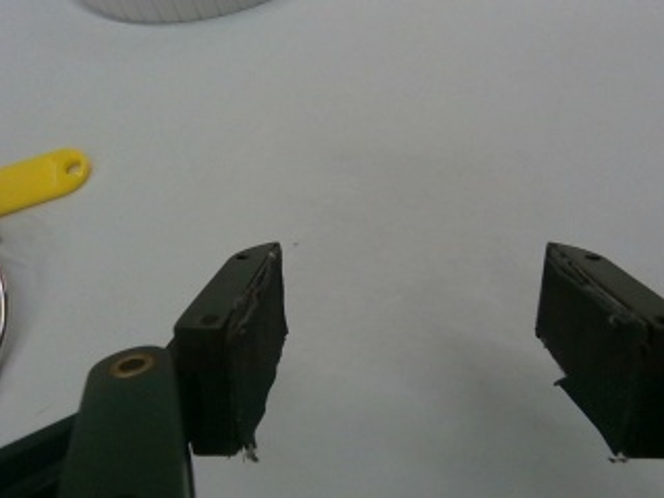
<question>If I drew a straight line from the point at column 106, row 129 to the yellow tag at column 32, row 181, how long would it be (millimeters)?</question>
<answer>35 mm</answer>
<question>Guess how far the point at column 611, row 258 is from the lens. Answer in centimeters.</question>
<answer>13.6 cm</answer>
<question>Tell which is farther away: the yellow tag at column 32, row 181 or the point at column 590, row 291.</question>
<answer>The yellow tag at column 32, row 181</answer>
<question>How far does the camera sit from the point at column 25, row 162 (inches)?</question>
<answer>7.5 in</answer>
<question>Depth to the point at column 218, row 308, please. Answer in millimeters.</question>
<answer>75 mm</answer>
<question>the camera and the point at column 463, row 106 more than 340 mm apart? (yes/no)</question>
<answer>No</answer>
